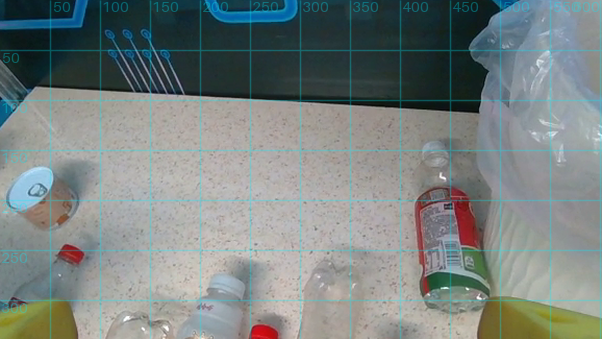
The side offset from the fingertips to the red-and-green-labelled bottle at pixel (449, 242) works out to 17 cm right.
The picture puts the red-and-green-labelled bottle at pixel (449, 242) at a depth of 40 cm.
